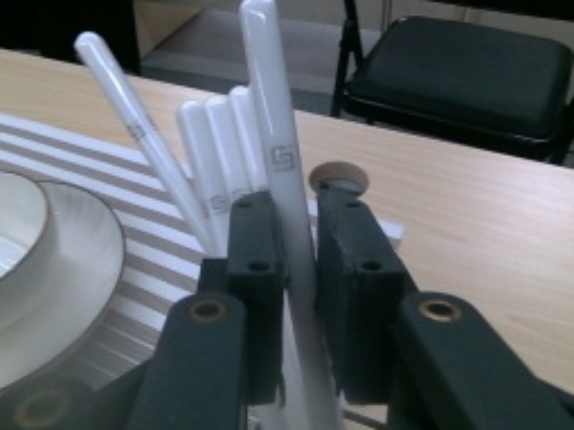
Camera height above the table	272 millimetres.
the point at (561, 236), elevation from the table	0 millimetres.
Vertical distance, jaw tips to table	190 millimetres.
